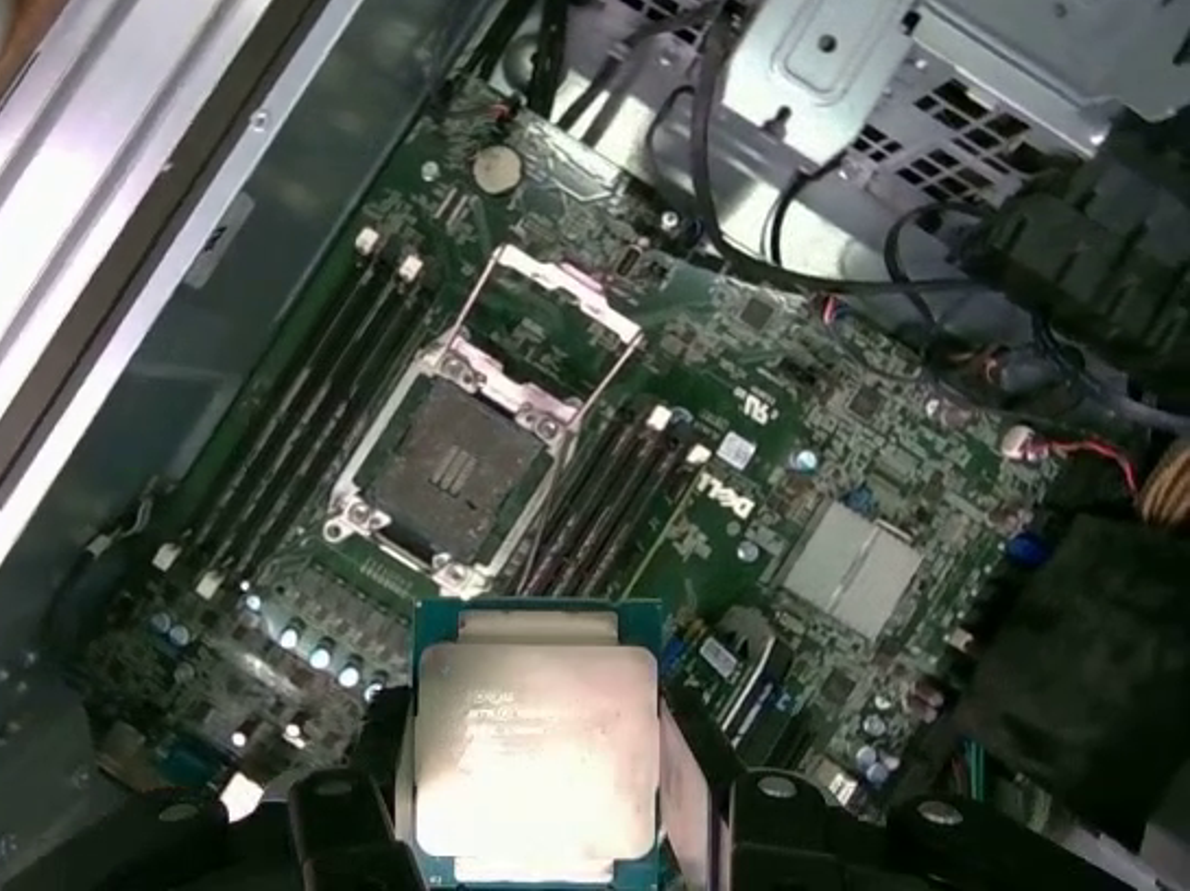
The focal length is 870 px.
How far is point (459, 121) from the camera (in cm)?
36.0
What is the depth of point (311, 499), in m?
0.353
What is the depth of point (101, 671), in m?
0.351
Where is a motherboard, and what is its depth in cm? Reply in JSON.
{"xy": [518, 394], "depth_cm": 34.8}
